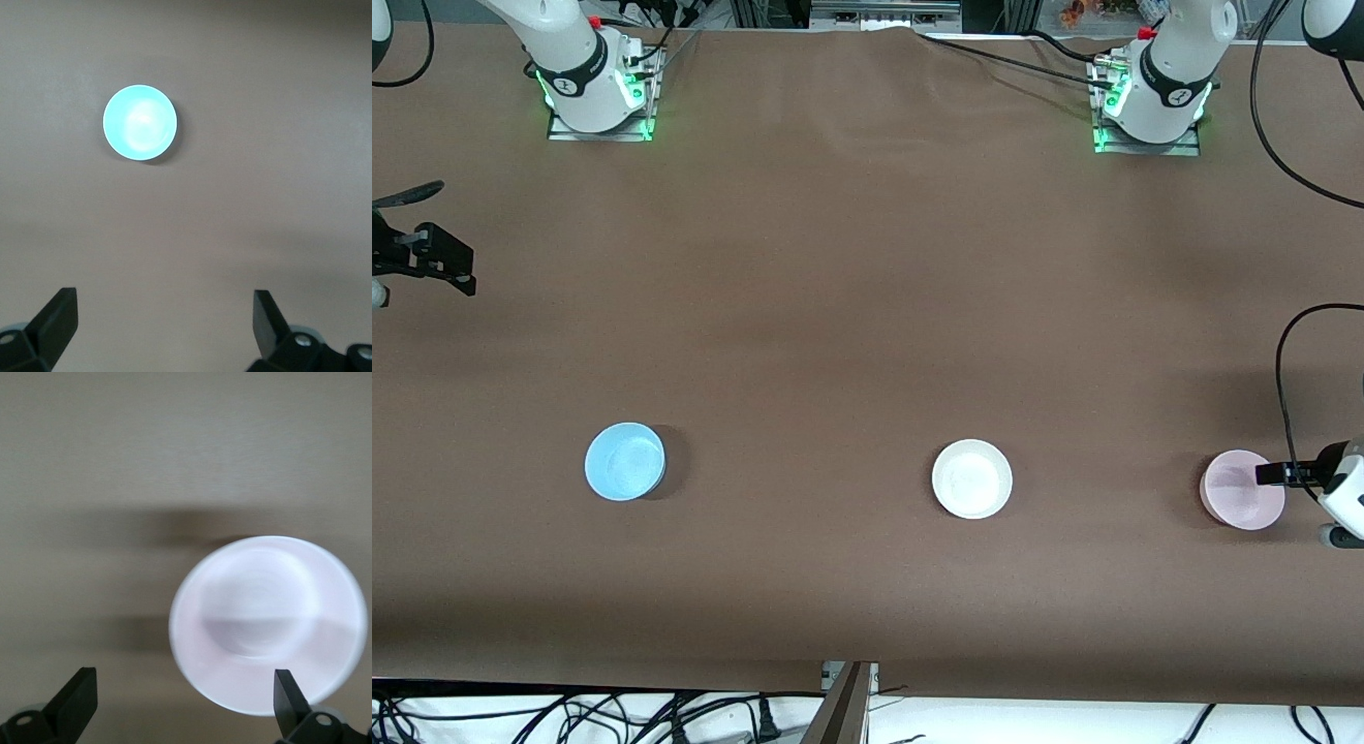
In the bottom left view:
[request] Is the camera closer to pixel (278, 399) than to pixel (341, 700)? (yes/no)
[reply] yes
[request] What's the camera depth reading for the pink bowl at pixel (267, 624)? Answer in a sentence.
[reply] The depth is 22.5 cm.
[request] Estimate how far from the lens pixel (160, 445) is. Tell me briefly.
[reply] 20.8 cm from the camera.
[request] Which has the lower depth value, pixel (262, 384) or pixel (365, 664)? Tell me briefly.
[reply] Pixel (262, 384), I think.
